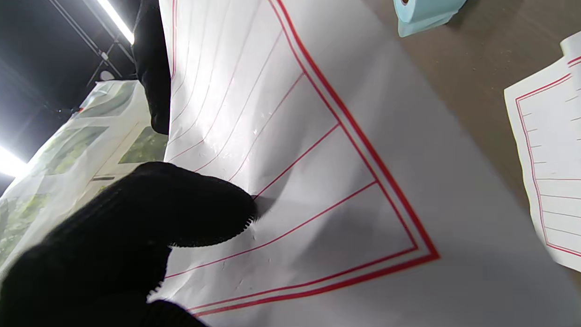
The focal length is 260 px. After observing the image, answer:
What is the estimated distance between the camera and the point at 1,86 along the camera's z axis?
162.5 cm

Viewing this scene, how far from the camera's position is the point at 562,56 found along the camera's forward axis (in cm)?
20.9

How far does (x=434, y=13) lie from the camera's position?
334 millimetres

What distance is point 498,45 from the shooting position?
0.28 m

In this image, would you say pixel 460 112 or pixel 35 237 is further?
pixel 35 237

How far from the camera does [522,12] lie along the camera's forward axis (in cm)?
24.1

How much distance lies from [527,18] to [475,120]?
0.13m

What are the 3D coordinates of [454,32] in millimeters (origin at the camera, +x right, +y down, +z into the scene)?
(216, -172, 352)

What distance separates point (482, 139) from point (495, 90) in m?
0.07

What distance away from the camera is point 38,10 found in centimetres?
179.9

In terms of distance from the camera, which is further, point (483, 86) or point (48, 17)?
point (48, 17)

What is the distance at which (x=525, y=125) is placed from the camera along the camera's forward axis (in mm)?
254

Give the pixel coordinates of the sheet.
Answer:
(315, 151)

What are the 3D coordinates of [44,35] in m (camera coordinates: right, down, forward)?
(-1.827, -0.949, 1.844)

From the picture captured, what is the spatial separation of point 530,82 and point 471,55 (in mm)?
102

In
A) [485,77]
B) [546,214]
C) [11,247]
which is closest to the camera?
[546,214]

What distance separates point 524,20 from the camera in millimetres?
240

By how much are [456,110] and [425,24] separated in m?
0.13
